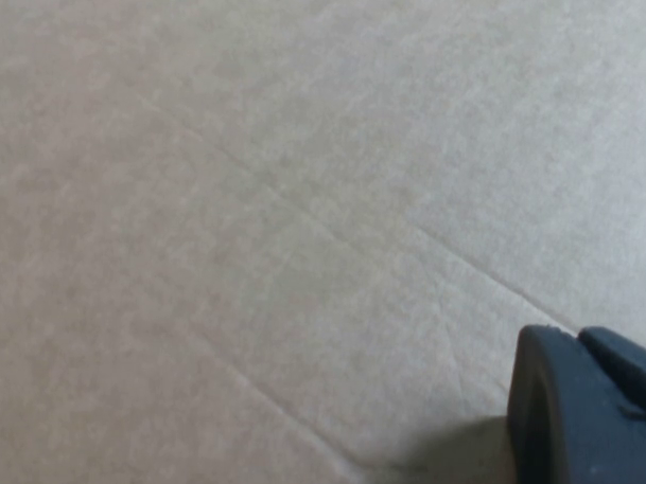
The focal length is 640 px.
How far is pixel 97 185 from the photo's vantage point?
0.525 feet

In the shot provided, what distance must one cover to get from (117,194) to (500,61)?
0.395 feet

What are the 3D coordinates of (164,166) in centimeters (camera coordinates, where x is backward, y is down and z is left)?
(-16.5, -1.9, 4.0)

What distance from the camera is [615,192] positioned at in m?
0.17

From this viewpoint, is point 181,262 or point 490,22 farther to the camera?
point 490,22

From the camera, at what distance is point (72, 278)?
0.14 meters

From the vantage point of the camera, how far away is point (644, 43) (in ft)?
0.69

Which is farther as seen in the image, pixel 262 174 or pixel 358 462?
pixel 262 174

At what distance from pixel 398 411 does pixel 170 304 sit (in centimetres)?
5.4

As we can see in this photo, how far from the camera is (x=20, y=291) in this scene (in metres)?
0.14

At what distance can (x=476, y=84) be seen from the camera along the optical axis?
0.632 feet

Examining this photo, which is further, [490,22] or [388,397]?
[490,22]

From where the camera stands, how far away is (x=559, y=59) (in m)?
0.20

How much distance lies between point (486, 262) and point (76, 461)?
96 millimetres

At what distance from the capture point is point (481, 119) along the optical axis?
0.18 m

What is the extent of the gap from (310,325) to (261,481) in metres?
0.03

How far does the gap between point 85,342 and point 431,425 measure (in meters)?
0.07

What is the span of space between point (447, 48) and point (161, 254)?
0.11m

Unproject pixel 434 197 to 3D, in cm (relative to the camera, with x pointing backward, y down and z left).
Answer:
(-16.3, -1.1, -2.8)

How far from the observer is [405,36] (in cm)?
20.6

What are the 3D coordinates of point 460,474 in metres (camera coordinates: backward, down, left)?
(-0.119, 0.043, -0.026)
